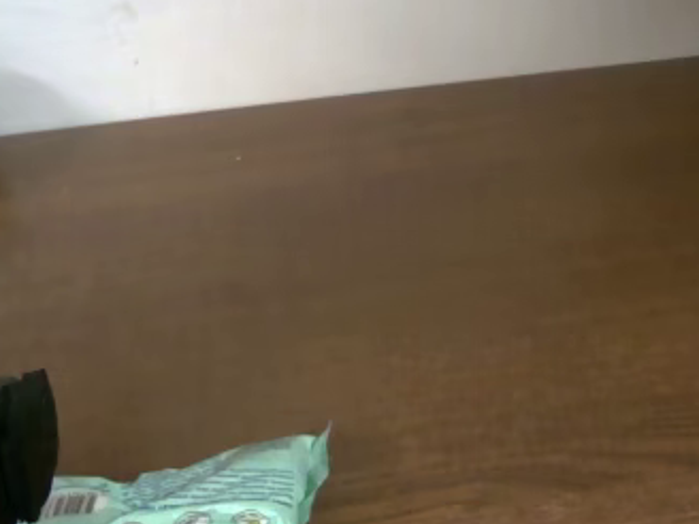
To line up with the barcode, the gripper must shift left.
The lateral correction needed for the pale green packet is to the left.
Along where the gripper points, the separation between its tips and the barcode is 10 cm.
